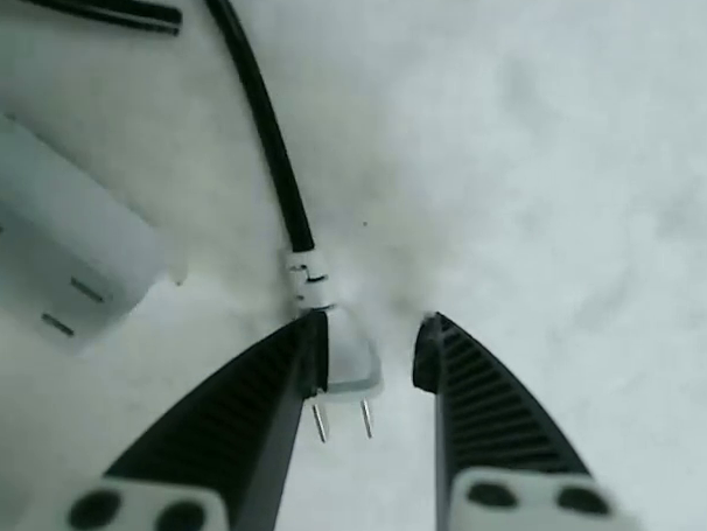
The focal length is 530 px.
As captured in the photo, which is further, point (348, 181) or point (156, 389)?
point (156, 389)

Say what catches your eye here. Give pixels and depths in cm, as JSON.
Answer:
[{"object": "two-prong plug", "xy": [348, 358], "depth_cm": 14.1}]

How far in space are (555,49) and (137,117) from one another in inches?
3.41

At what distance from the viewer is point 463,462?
0.282 ft

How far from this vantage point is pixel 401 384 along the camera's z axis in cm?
14.5

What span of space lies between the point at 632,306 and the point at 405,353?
0.185 feet

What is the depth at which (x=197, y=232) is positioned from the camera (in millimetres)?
125

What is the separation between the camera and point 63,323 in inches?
4.41

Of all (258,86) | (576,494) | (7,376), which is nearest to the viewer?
(576,494)

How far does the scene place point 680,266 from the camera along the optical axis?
0.12 m

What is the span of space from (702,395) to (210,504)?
5.20 inches

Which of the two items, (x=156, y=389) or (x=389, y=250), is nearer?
(x=389, y=250)

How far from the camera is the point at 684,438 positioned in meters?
0.15

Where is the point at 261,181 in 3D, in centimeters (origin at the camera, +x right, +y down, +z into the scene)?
(-2.1, -1.9, 11.8)

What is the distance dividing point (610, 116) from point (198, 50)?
0.277ft

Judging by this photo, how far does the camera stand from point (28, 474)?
0.17 metres

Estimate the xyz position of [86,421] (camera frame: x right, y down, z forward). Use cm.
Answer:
(-7.8, 4.6, 15.6)

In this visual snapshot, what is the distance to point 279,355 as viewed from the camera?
11.6 cm
